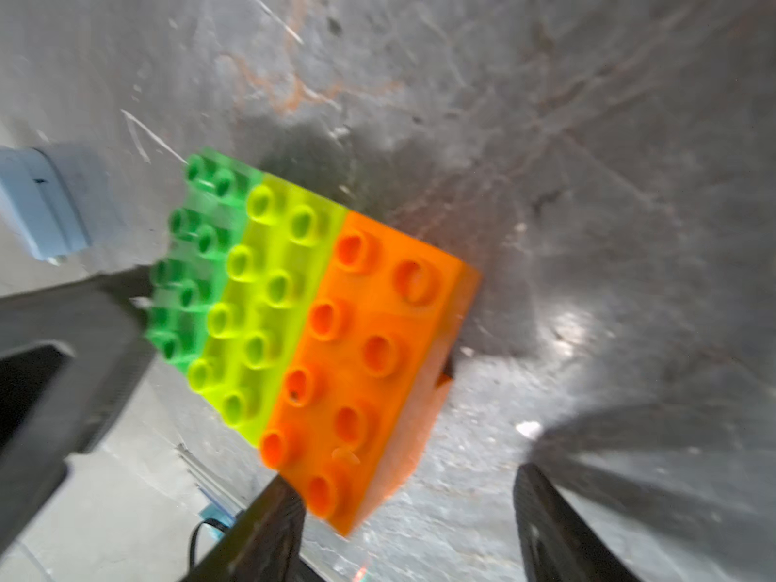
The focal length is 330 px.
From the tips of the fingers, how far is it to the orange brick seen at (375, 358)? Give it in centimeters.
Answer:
That's about 5cm.
